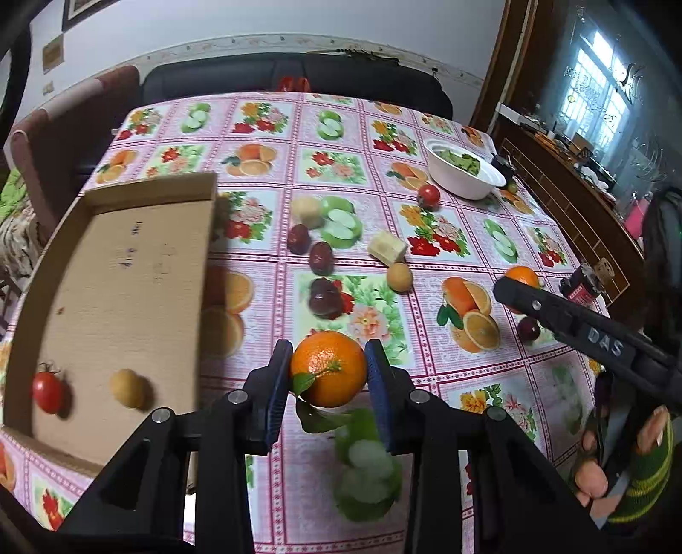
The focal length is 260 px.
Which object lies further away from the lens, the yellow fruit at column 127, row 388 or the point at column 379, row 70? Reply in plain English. That's the point at column 379, row 70.
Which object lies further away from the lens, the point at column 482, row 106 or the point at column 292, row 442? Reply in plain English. That's the point at column 482, row 106.
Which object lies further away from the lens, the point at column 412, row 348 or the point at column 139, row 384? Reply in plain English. That's the point at column 412, row 348.
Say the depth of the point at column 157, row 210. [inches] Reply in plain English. 10.2 inches.
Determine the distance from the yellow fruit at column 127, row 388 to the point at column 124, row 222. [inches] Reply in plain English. Best guess: 8.4 inches.
